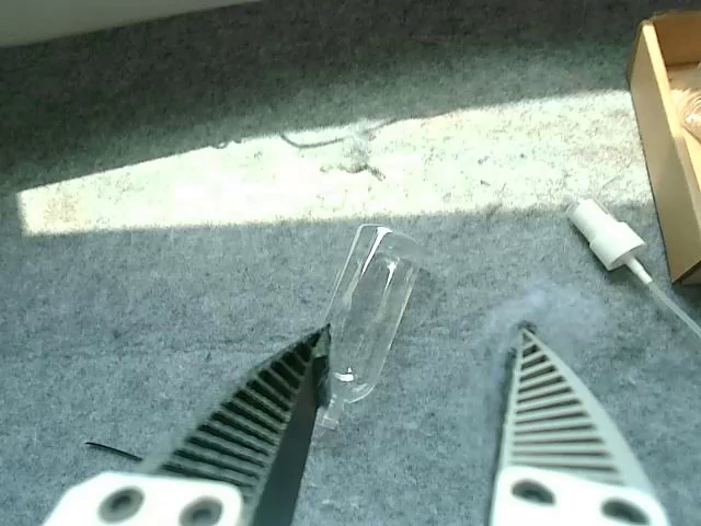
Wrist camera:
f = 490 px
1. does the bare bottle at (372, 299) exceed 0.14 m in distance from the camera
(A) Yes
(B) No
A
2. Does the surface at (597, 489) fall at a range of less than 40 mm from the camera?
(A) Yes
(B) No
B
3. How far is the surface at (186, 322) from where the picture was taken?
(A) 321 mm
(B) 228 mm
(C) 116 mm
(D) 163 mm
A
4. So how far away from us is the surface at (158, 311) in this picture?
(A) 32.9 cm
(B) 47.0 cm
A
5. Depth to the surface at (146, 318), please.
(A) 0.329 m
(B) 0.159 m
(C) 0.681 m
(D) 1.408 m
A
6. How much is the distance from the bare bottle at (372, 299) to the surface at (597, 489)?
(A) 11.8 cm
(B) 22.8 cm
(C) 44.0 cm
B
